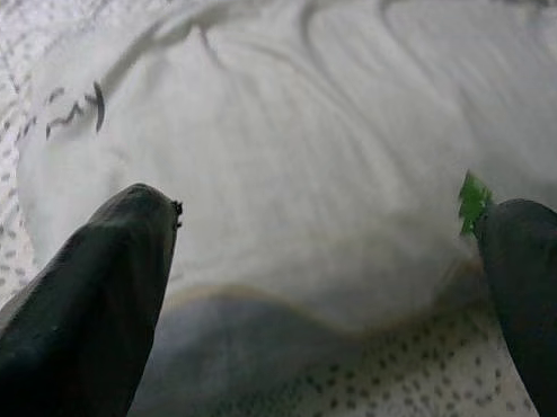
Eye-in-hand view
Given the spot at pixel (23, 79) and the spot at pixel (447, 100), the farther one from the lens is the spot at pixel (23, 79).
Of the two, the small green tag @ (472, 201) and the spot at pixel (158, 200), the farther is the small green tag @ (472, 201).
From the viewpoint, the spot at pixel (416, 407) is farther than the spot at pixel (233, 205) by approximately 11 centimeters.
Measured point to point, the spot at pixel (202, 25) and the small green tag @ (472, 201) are 24 centimeters apart.
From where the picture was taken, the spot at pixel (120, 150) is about 29 centimeters away.
